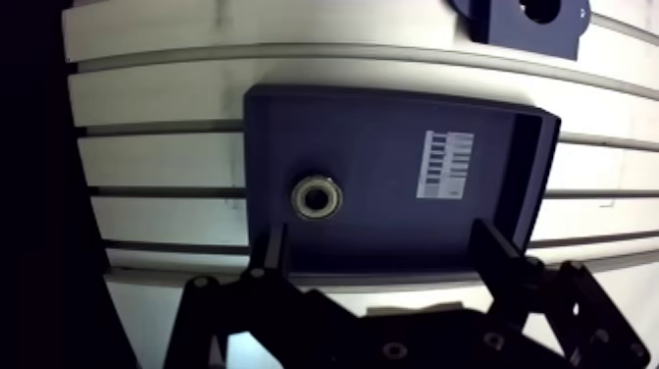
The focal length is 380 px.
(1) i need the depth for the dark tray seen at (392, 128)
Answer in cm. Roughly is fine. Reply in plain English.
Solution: The scene depth at the dark tray seen at (392, 128) is 24 centimeters.
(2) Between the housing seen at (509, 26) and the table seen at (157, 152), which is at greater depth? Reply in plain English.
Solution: Seen from the camera, of the housing seen at (509, 26) and the table seen at (157, 152) the further one is the table.
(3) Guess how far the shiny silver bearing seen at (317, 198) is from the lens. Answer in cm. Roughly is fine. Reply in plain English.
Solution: From where the picture was taken, the shiny silver bearing seen at (317, 198) is about 26 centimeters away.
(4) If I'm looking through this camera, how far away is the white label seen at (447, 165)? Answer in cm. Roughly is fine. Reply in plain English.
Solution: The white label seen at (447, 165) has a depth from the camera of 25 centimeters.
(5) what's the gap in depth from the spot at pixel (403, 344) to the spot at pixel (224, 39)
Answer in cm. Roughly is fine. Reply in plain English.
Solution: The extra depth of the spot at pixel (224, 39) over the spot at pixel (403, 344) is 14 centimeters.
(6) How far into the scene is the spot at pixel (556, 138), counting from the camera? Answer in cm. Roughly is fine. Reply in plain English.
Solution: The range from the camera to the spot at pixel (556, 138) is 22 centimeters.
